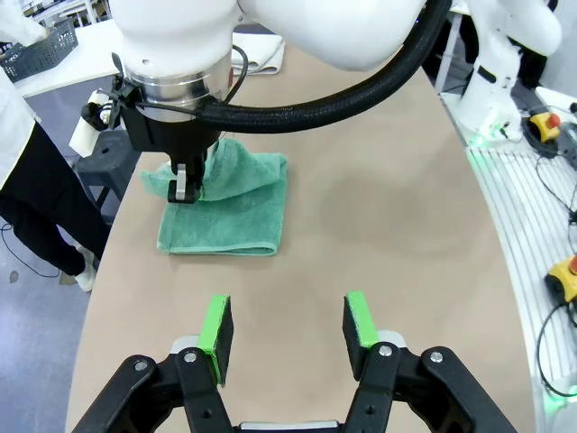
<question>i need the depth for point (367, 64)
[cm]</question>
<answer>It's about 20.6 centimetres away.</answer>
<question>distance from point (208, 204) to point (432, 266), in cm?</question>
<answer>I get 32.9 centimetres.</answer>
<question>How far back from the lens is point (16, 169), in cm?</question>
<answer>The camera is 66.6 centimetres from point (16, 169).</answer>
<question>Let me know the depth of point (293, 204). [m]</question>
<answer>Around 0.476 metres.</answer>
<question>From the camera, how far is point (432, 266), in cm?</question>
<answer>41.1 centimetres, roughly.</answer>
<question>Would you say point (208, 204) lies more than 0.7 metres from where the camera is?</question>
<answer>nope</answer>
